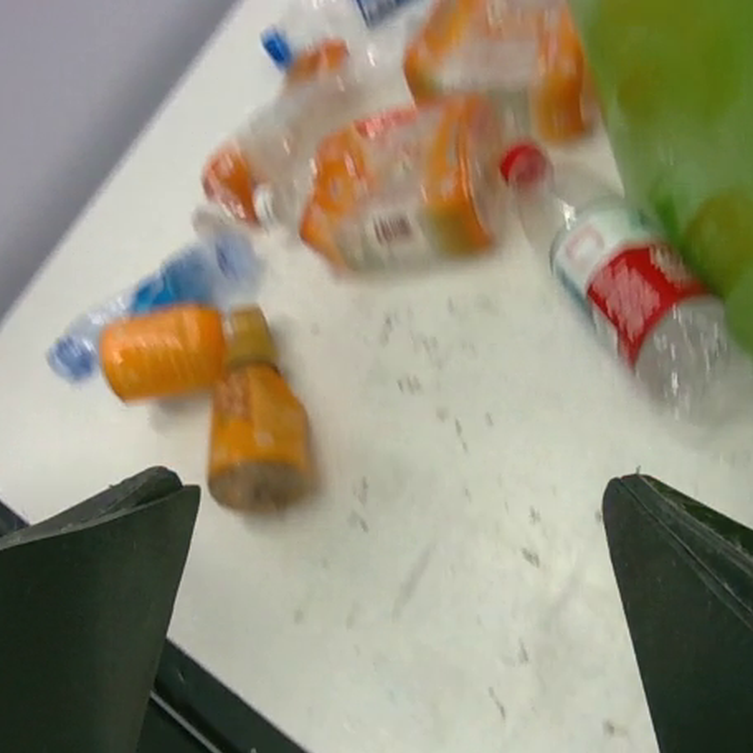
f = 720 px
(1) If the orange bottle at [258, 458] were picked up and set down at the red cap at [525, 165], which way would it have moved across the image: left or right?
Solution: right
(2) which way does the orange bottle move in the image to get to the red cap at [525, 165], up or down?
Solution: up
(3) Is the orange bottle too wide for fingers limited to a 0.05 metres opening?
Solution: yes
